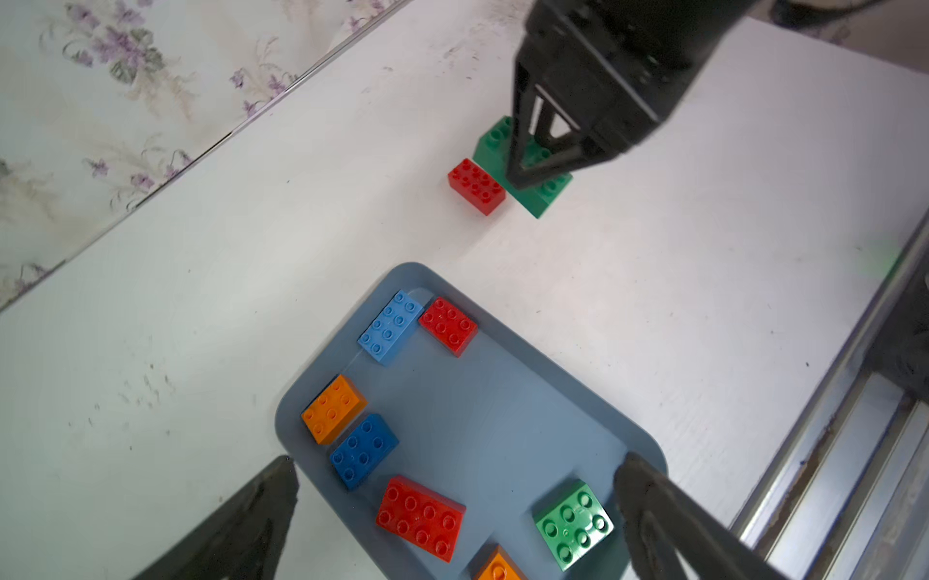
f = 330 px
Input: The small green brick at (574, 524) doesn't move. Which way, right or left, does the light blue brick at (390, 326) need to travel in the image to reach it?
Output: Right.
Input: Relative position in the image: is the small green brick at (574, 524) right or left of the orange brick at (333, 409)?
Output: Right.
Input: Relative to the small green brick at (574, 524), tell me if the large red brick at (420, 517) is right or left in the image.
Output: Left.
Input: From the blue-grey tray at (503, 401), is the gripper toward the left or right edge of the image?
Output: Left.
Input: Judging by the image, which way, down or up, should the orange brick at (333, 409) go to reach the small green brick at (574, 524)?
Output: Down.
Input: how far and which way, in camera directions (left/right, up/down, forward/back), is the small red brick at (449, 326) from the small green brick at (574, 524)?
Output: 3.7 inches left, 5.0 inches up and 2.9 inches forward.
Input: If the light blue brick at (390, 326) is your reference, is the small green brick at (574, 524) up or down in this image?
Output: Down.
